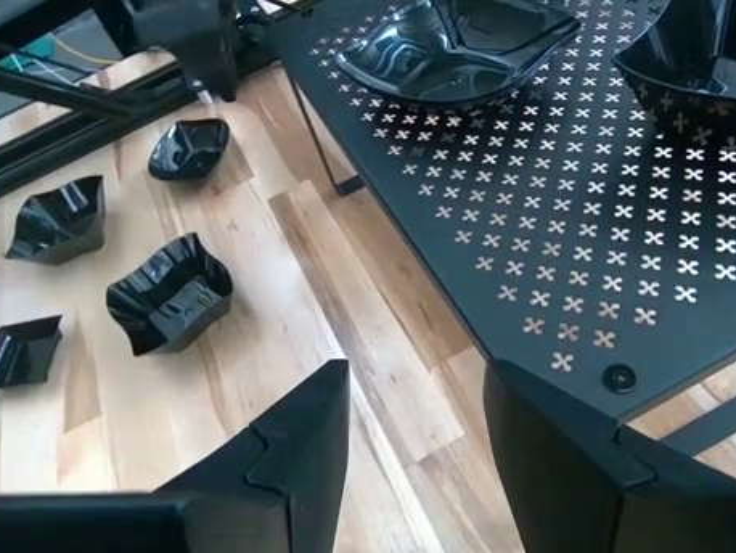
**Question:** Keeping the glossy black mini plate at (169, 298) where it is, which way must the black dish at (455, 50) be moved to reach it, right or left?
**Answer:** left

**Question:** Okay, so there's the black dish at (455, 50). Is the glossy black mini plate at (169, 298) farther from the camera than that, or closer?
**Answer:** farther

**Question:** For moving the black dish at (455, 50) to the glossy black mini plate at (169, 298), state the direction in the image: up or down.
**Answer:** down

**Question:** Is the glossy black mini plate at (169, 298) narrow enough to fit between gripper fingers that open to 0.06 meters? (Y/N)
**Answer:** N

